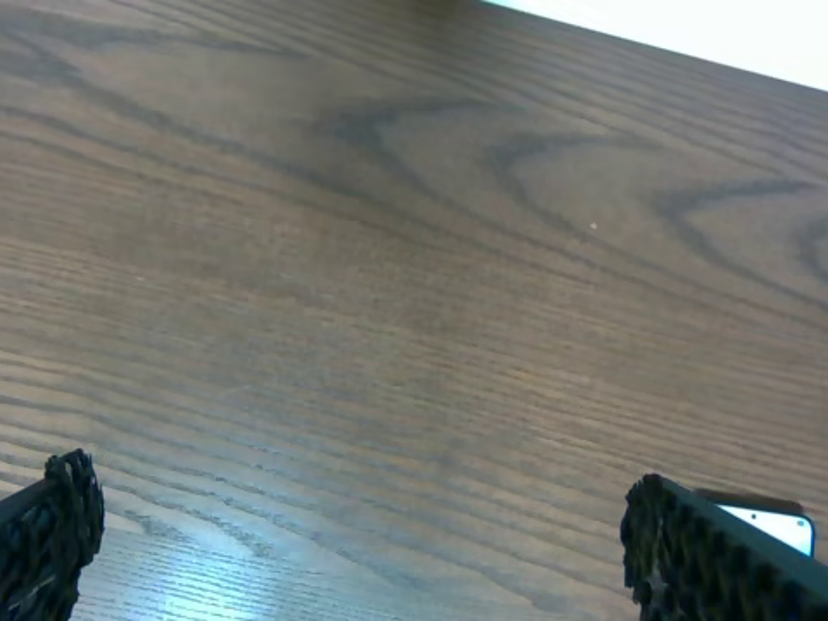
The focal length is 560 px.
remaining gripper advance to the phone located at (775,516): 0.168 meters
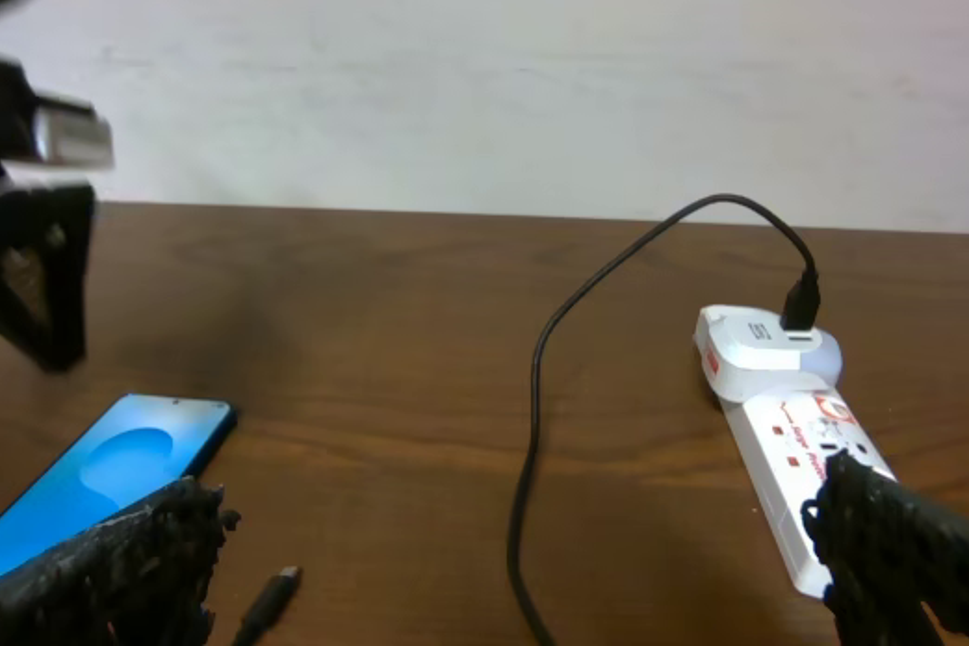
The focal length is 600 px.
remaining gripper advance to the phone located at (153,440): 0.191 meters
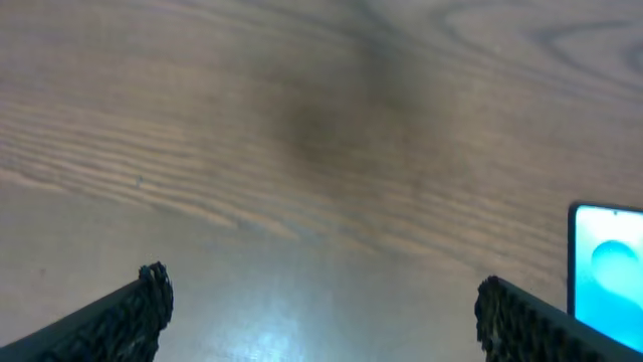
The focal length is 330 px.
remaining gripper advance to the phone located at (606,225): 0.176 meters
